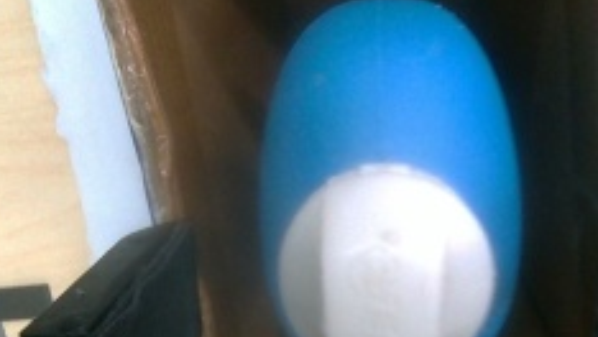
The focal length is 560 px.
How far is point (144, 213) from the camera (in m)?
0.294
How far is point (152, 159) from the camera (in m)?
0.116
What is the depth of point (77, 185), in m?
0.296
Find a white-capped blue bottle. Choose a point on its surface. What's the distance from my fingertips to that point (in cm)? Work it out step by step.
Where the fingertips would meet: pixel (393, 246), depth ≈ 11.2 cm
White-capped blue bottle: pixel (389, 215), depth ≈ 7.9 cm
Ahead = object depth − fingertip depth = 7.9 − 11.2 = -3.3 cm
Right of the fingertips ≈ -0.4 cm
Down from the fingertips ≈ -0.6 cm
Straight-line distance = √(ahead² + right² + down²) = √((-3.3)² + (-0.4)² + (-0.6)²) = 3.4 cm
